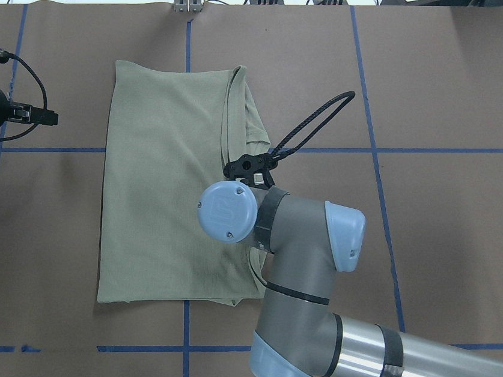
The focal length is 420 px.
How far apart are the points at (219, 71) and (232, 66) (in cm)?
3.6
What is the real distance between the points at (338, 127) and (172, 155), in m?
0.370
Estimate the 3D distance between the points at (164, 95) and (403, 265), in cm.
60.4
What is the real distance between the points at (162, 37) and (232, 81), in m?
0.221
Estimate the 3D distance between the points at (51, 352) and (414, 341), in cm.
59.0
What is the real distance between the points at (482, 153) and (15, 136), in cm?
101.7
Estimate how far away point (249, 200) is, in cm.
49.6
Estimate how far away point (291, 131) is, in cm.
92.1
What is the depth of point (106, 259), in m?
0.788
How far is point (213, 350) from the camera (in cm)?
75.9
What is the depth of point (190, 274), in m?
0.787
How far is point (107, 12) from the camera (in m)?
1.028
